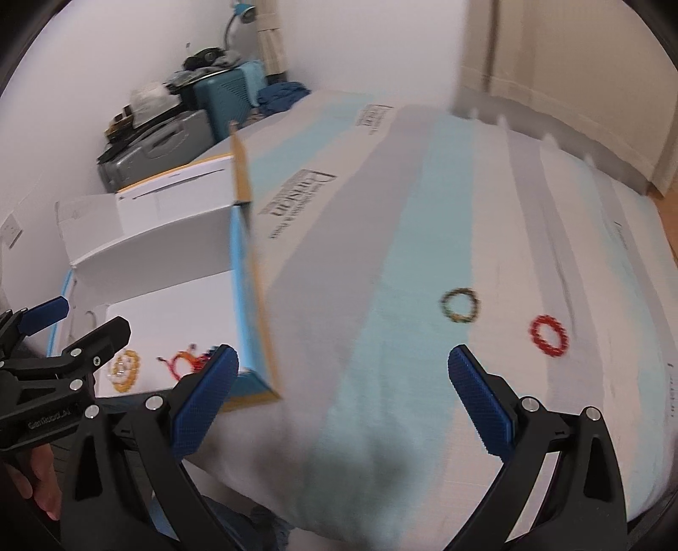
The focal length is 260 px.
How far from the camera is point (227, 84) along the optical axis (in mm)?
775

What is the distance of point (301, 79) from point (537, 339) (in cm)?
140.3

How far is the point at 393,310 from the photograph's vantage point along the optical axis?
1.185 feet

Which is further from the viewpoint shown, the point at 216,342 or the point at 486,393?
the point at 216,342

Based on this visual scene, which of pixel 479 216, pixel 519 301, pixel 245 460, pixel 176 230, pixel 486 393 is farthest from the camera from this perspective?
pixel 479 216

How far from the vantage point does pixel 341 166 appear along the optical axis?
64.0 cm

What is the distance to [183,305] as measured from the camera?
1.177ft

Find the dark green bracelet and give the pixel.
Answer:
[460,304]

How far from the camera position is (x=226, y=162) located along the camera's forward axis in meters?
0.494

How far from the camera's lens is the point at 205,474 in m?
0.221

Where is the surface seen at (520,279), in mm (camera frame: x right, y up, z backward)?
(313, -4, -397)

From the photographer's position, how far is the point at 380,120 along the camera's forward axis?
0.848 meters

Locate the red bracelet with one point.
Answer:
(548,335)

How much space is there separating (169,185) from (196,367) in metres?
0.416

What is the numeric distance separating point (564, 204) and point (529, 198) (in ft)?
0.517

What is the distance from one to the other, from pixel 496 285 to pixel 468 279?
5.5cm

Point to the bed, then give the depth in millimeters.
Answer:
[381, 254], 431 millimeters

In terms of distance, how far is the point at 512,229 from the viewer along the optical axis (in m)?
0.488

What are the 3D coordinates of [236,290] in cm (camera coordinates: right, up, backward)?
(-10.6, -1.3, -23.8)

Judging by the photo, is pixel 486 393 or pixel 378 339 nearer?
pixel 486 393
